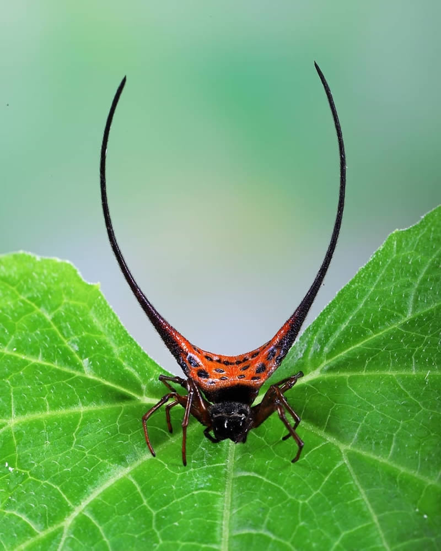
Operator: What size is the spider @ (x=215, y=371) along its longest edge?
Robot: 1.2 in
